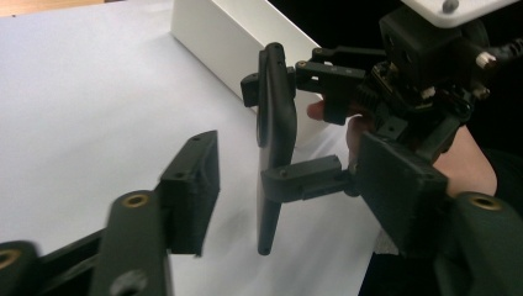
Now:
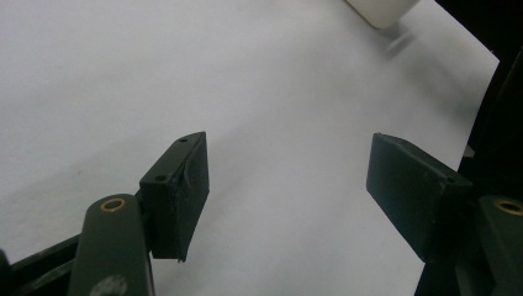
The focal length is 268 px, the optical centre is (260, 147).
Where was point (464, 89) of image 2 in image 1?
hidden
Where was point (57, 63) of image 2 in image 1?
out of view
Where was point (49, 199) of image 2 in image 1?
out of view
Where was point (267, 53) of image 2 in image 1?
hidden
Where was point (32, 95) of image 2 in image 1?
out of view
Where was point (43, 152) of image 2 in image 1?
out of view
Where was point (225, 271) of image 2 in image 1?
out of view
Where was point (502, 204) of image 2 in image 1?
on the gripper
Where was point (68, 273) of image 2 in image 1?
on the gripper
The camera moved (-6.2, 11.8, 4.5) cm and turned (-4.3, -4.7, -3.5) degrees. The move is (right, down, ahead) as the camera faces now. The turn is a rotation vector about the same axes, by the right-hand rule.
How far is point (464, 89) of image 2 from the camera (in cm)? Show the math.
In image 1: hidden, so can't triangulate
Estimated depth ≈ 34.4 cm
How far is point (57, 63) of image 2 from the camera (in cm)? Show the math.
In image 1: out of view, so can't triangulate
Estimated depth ≈ 15.2 cm
